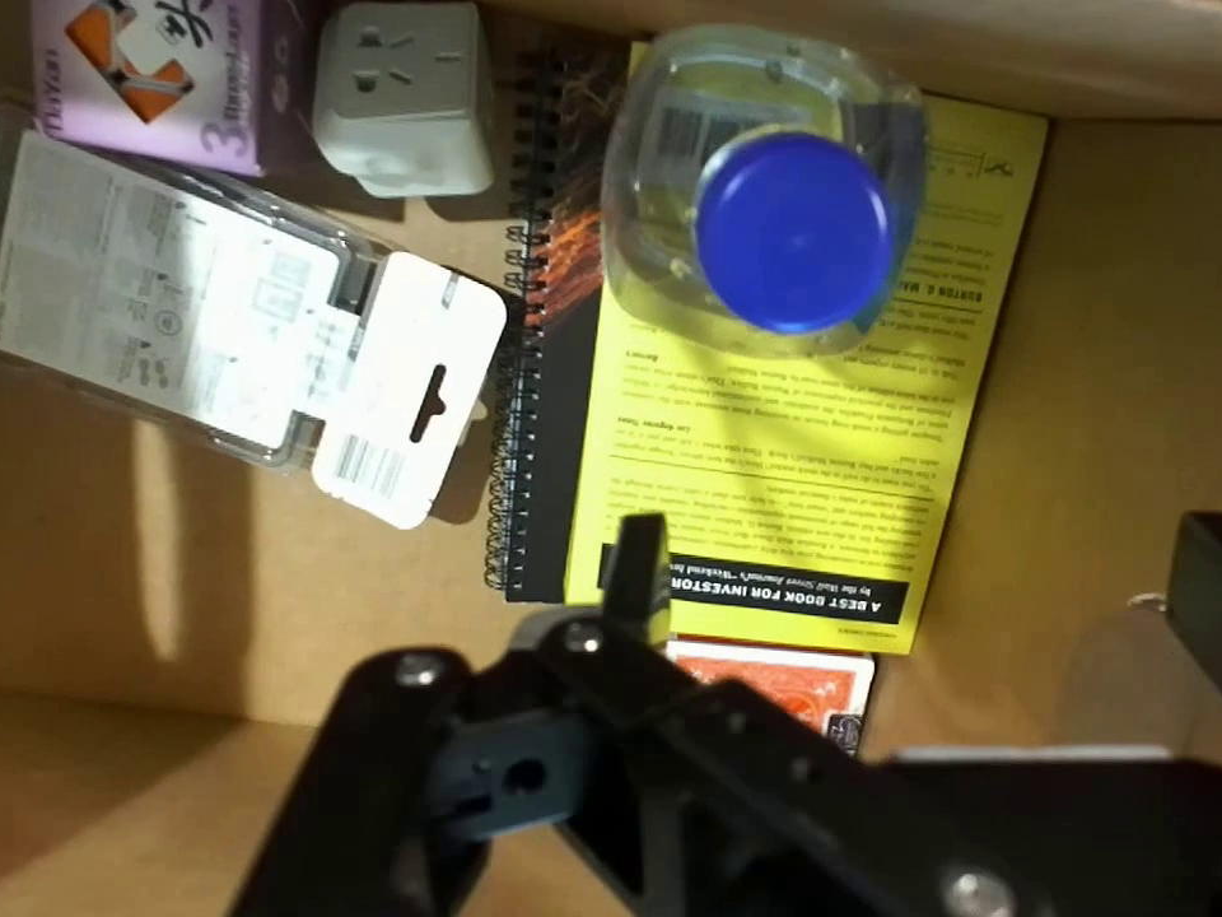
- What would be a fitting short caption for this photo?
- Assorted items in a cardboard box
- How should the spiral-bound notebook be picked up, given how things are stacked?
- Move the things lying on top of it first, then lift it by its cover without bending the wire binding.
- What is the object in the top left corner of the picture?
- A purple and white puzzle cube box
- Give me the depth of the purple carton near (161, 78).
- 26.6 centimetres
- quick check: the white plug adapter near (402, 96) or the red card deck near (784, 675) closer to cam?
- The white plug adapter
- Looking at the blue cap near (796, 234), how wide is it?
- 2.9 centimetres
